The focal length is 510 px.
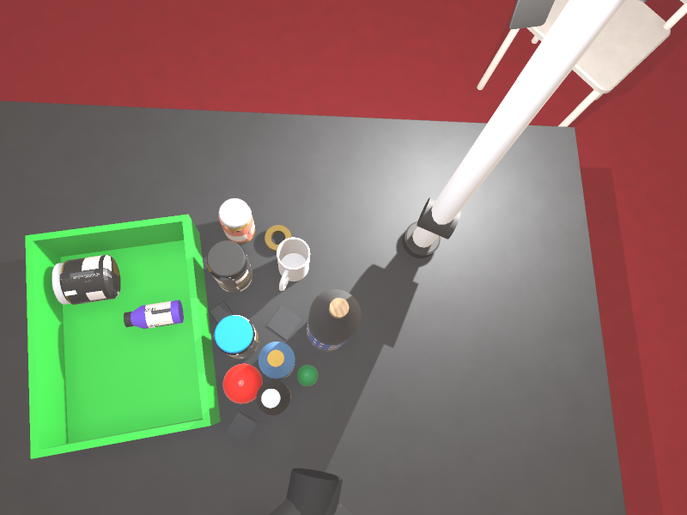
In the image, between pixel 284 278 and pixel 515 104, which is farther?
pixel 284 278

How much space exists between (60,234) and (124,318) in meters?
0.197

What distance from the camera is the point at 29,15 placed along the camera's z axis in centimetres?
214.0

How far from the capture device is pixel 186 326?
1048 millimetres

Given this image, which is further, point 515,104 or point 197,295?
point 197,295

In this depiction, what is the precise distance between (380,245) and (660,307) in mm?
1540

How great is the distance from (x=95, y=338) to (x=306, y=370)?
0.433 m

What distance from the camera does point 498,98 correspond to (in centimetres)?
224.6

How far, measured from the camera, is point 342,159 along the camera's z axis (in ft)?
3.874

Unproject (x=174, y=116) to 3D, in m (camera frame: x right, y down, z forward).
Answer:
(-0.391, -0.327, 1.170)

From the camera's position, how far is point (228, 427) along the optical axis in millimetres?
969

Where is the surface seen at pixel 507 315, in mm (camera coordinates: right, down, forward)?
(364, 128, 1120)

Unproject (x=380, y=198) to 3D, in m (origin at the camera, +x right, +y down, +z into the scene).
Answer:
(0.086, -0.135, 1.164)

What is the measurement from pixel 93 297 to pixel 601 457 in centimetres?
108.7

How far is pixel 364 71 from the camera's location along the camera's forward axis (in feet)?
7.277

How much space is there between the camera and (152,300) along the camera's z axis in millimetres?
1055

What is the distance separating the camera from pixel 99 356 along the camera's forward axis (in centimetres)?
101.7

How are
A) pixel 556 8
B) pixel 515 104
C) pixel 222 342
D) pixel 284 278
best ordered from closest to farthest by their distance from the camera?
pixel 515 104 < pixel 222 342 < pixel 284 278 < pixel 556 8

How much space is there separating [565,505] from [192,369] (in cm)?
80.7

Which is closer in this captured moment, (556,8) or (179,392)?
(179,392)

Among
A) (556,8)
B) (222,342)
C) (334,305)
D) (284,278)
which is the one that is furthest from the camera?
(556,8)

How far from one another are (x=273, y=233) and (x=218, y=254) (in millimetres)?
187

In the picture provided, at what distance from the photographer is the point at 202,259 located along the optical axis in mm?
1086
